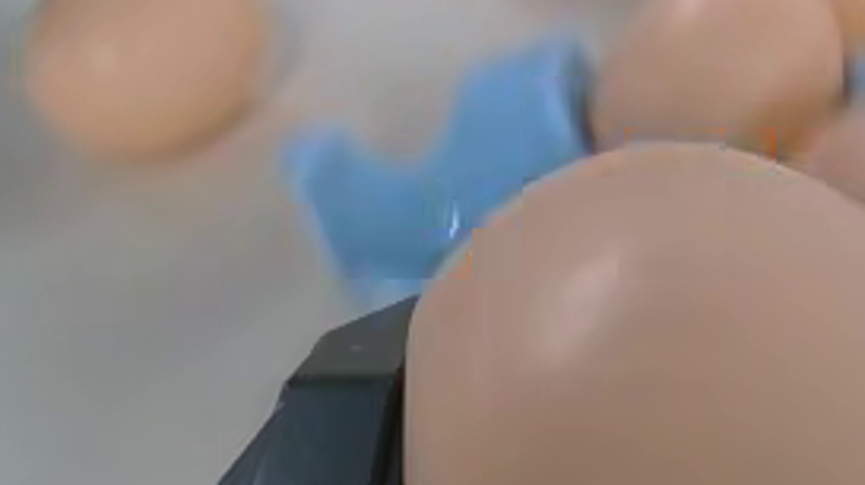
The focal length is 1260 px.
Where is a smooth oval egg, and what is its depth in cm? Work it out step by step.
Pixel: (733, 52)
Endpoints: (611, 51), (845, 59)
Span in pixels = √((845 − 611)² + (59 − 51)²) = 234 px
Actual span ≈ 4.0 cm
Distance = focal length × actual span ÷ span in pixels = 1260 × 4.0 ÷ 234 = 21.5 cm
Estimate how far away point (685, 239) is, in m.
0.071
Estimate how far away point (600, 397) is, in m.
0.065
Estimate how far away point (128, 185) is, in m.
0.249
